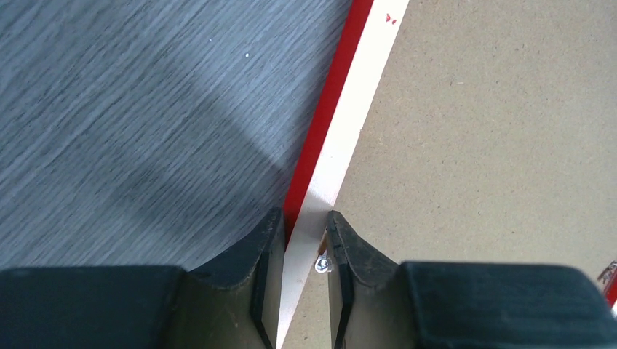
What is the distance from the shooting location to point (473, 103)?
16.6 centimetres

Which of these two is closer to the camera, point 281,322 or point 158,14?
point 158,14

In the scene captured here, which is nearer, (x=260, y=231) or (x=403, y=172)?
(x=260, y=231)

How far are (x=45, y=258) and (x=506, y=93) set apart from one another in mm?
235

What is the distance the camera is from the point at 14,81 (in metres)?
0.11

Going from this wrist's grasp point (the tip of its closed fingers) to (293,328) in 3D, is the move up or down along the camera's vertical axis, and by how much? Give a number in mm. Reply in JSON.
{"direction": "down", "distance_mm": 71}

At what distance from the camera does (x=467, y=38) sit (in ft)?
0.50

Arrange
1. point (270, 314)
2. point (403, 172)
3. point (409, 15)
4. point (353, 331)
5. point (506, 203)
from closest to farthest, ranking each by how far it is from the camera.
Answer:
1. point (353, 331)
2. point (270, 314)
3. point (409, 15)
4. point (403, 172)
5. point (506, 203)

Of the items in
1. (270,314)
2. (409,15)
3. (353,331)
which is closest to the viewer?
(353,331)

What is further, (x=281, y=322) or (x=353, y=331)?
(x=281, y=322)

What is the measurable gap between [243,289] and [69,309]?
1.21 inches

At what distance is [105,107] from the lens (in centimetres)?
11.8

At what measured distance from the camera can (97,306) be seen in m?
0.03

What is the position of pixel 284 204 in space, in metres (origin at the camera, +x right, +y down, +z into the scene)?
(-0.011, 0.013, 0.149)

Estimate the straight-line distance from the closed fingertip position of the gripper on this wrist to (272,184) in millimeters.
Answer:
21

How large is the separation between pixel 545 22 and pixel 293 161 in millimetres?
155

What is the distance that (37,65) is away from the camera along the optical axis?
4.23 inches

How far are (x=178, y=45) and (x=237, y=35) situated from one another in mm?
23

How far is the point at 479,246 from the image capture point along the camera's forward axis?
20.4 cm

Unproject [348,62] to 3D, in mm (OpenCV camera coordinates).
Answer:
(16, -47, 130)

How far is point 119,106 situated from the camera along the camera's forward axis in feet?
0.39

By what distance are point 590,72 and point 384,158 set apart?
14.9 centimetres

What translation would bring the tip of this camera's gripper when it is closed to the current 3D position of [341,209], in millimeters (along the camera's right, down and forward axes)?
(19, -2, 8)

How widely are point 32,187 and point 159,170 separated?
0.148 feet

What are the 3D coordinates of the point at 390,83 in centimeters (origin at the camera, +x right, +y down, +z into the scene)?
(3.8, -4.3, 14.7)

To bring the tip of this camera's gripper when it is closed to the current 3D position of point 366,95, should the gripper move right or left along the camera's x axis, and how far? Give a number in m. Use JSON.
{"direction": "right", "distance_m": 0.027}

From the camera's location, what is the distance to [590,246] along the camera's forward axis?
0.26 metres
